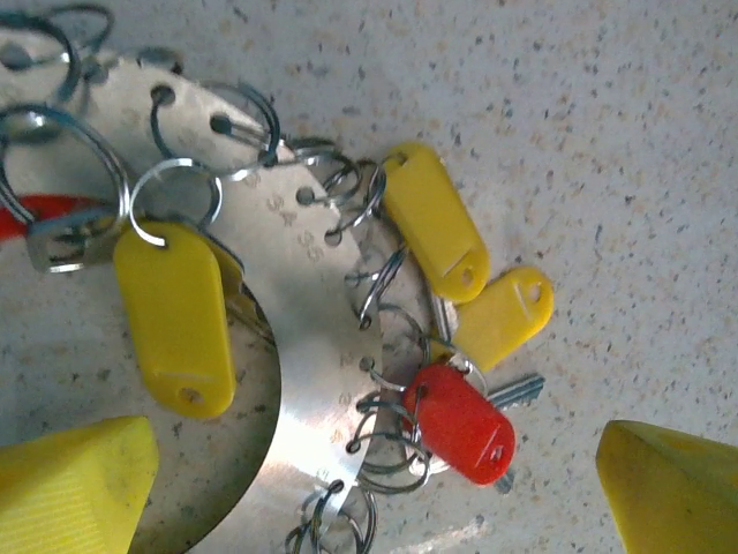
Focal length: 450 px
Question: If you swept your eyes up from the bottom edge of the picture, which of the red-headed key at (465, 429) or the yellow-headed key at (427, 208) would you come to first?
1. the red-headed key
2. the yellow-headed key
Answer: 1

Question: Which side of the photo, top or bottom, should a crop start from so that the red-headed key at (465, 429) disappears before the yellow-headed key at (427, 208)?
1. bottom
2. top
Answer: 1

